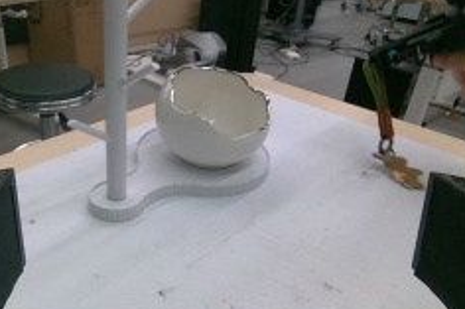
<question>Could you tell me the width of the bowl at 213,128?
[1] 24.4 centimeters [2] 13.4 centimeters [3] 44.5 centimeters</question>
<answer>[2]</answer>
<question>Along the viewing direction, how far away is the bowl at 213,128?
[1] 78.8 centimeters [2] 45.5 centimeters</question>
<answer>[2]</answer>
